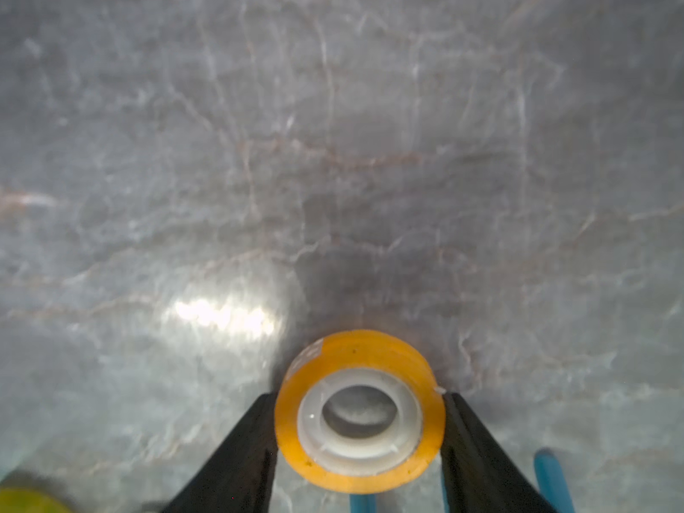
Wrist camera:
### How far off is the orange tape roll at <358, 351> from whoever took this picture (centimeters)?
Around 8 cm

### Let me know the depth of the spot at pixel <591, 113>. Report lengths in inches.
Around 3 in

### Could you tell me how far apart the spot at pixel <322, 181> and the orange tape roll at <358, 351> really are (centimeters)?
Around 5 cm

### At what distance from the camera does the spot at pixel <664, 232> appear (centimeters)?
Around 8 cm

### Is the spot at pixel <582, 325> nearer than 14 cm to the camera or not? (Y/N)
Y

